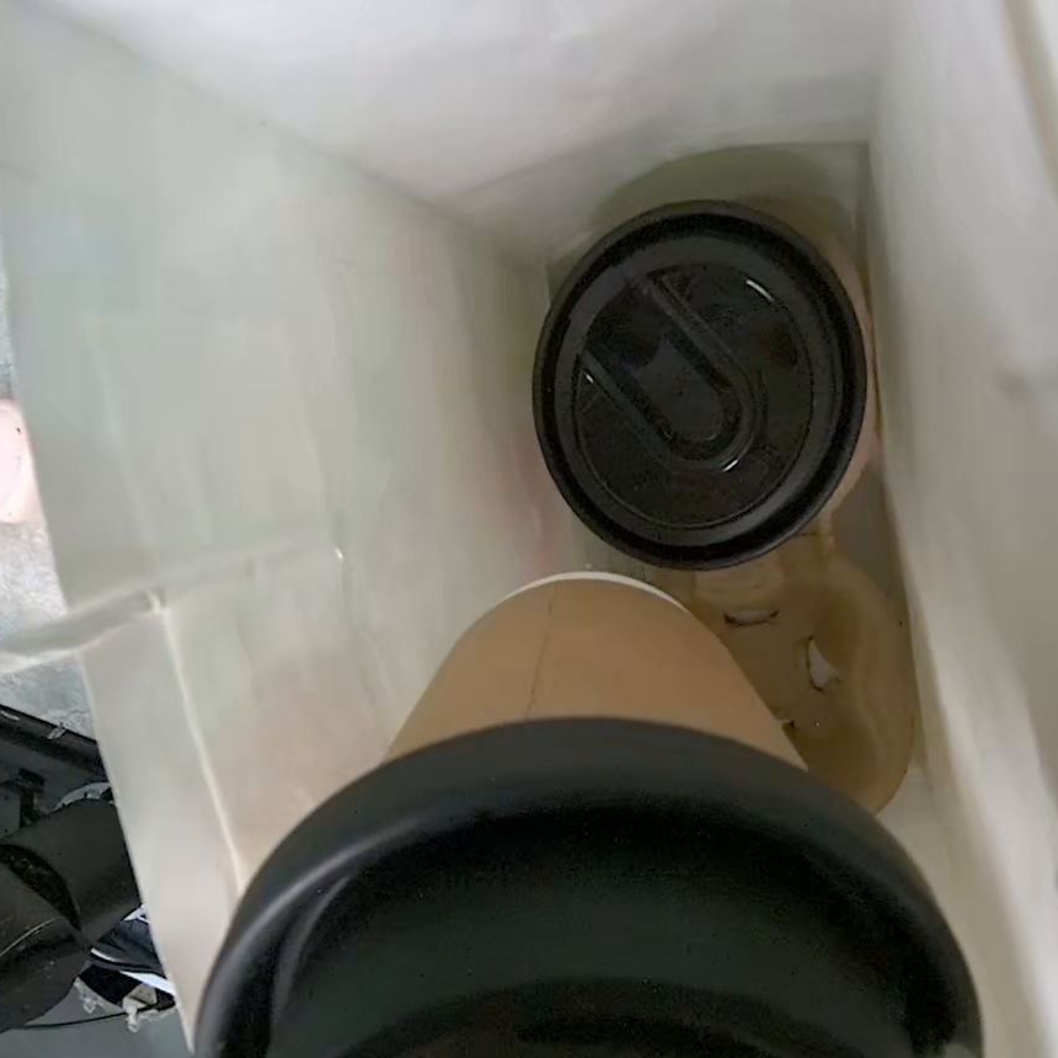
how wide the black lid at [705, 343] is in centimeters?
8 centimetres
